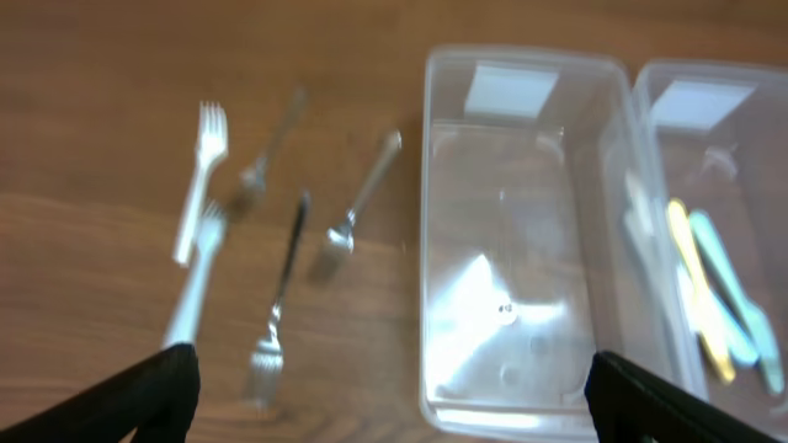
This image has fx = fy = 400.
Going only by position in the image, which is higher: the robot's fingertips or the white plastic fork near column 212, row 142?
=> the white plastic fork near column 212, row 142
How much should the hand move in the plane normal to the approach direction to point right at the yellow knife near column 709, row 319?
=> right: 29.2 centimeters, down: 17.1 centimeters
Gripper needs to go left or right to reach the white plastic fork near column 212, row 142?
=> left
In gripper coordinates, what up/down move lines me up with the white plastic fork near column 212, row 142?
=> down: 4.0 centimeters
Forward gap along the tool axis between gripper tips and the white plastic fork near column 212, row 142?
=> approx. 35.4 centimeters
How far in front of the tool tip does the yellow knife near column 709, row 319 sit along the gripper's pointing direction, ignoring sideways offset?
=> approx. 22.0 centimeters
